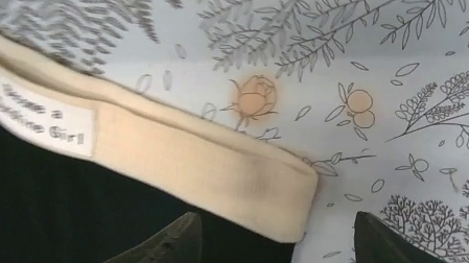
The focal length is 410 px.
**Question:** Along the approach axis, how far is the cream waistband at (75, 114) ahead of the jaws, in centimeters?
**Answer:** The fingertips would come level with the cream waistband at (75, 114) after a forward move of 7.2cm.

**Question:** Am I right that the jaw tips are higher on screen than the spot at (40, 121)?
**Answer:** No.

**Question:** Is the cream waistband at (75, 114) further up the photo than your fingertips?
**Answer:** Yes.

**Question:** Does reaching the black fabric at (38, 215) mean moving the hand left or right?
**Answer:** The side of the gripper that the black fabric at (38, 215) is on is the left.

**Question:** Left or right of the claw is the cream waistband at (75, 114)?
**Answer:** In this image, the cream waistband at (75, 114) sits on the gripper's left.

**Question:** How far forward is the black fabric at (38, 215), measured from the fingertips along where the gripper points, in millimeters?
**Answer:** Only counting the approach direction, the black fabric at (38, 215) is forward of the fingertip plane by 50mm.

